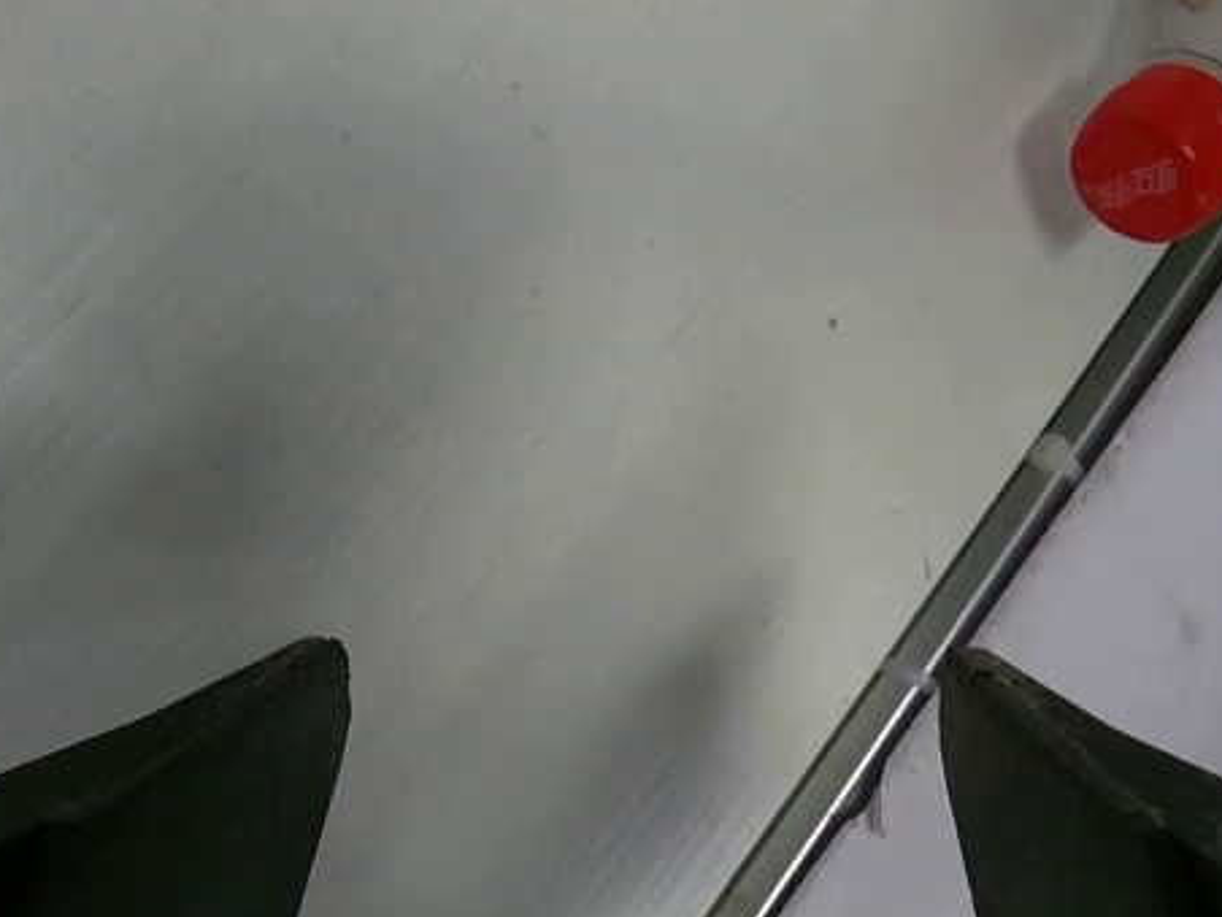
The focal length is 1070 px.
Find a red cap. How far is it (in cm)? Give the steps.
Position in the image: (1163, 150)
Endpoints: (1109, 97), (1221, 210)
Size in pixels = √((1221 - 1109)² + (210 - 97)²) = 159 px
Actual size ≈ 3.0 cm
Depth = focal length · actual size / size in pixels = 1070 · 3.0 / 159 = 20.2 cm
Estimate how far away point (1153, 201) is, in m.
0.200
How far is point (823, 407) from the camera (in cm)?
20.9
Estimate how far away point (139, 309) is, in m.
0.138
